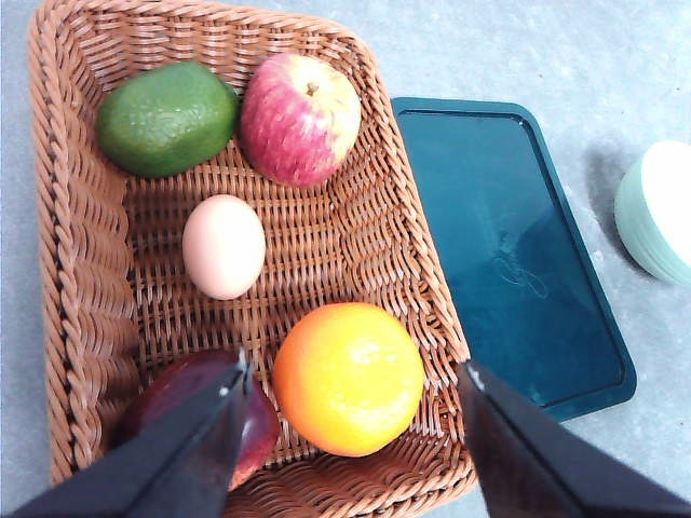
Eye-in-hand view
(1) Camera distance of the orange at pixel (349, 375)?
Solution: roughly 23.7 cm
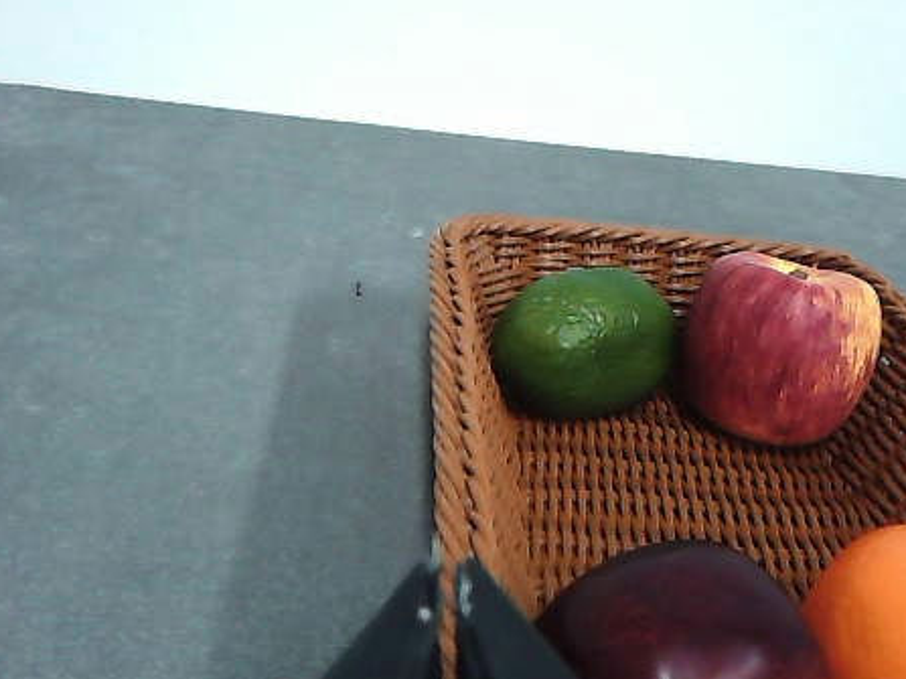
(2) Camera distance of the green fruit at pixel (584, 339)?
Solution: roughly 34.0 cm
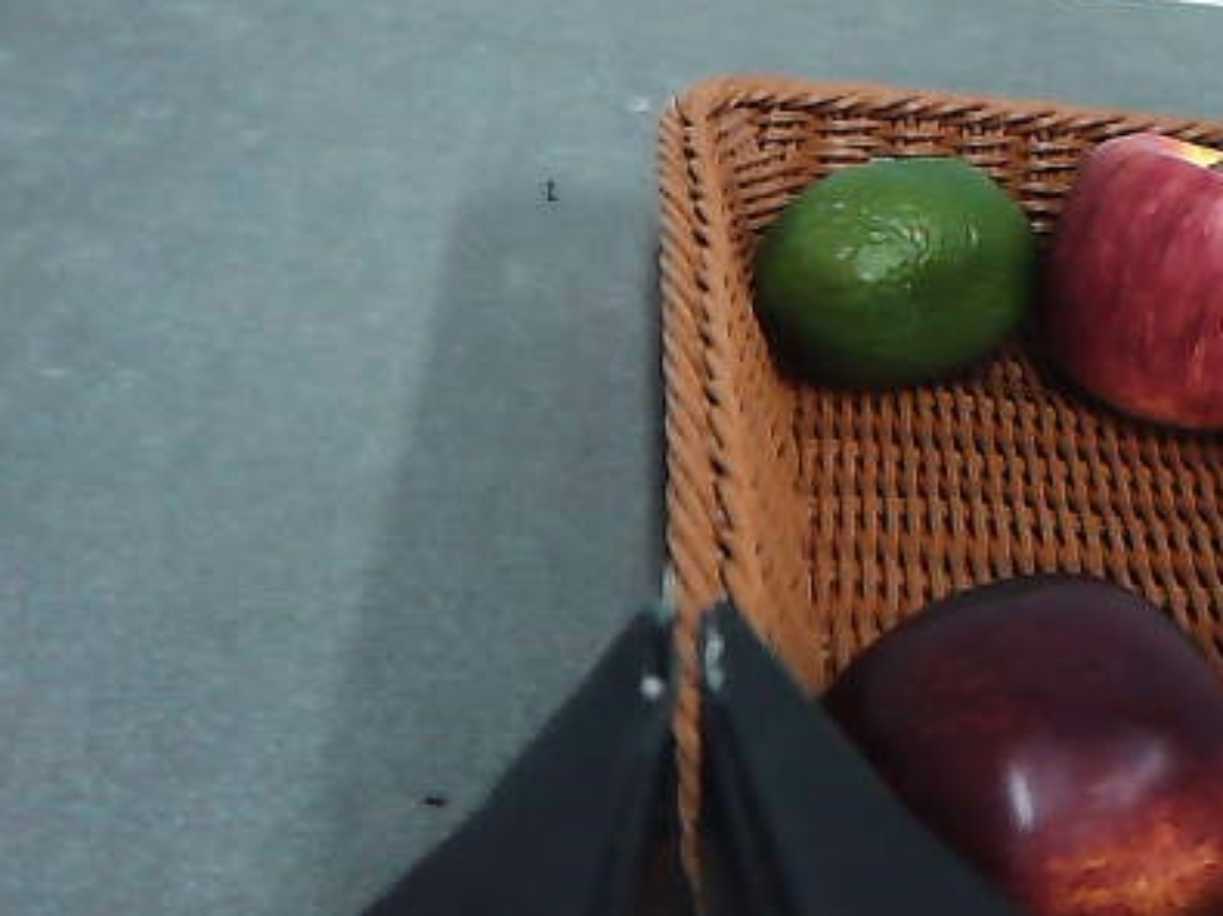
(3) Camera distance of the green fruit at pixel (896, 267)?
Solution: roughly 33.9 cm
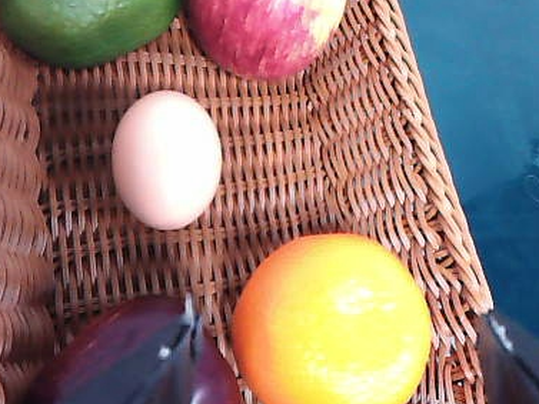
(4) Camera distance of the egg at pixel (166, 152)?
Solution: roughly 25.8 cm
